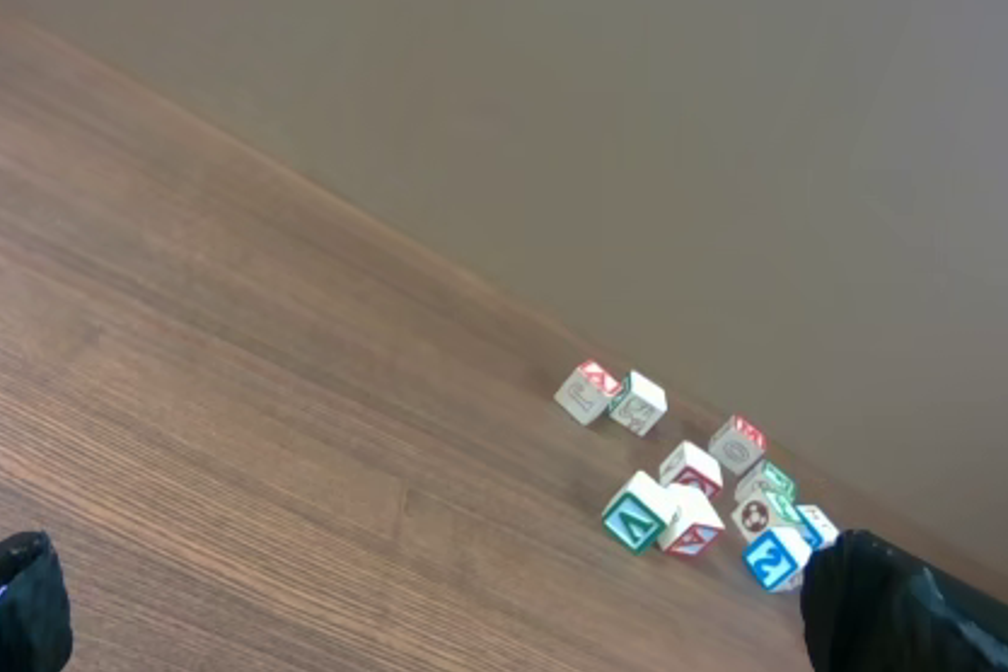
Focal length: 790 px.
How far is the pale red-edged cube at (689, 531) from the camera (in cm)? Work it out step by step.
Actual size ≈ 4.2 cm
Edges: (686, 558), (696, 488)
Apparent size = √((696 − 686)² + (558 − 488)²) = 71 px
Depth = focal length × actual size ÷ apparent size = 790 × 4.2 ÷ 71 = 46.7 cm
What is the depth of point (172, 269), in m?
0.426
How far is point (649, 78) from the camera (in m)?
0.571
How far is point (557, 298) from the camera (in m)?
0.657
